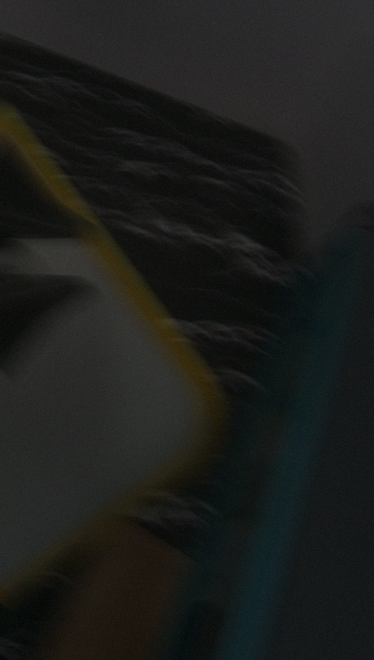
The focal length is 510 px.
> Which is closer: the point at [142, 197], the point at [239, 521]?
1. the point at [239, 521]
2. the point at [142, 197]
1. the point at [239, 521]
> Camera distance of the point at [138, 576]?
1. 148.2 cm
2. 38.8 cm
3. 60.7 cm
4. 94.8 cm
2. 38.8 cm
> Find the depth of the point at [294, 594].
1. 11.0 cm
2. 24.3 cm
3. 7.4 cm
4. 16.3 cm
1. 11.0 cm
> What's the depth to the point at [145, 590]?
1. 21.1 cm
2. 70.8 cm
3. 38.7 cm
3. 38.7 cm
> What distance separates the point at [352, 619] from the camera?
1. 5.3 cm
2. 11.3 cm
2. 11.3 cm
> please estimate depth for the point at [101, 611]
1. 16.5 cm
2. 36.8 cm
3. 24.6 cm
2. 36.8 cm
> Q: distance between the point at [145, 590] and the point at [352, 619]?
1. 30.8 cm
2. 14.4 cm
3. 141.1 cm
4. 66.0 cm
1. 30.8 cm
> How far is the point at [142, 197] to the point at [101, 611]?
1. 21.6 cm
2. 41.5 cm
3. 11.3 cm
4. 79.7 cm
2. 41.5 cm
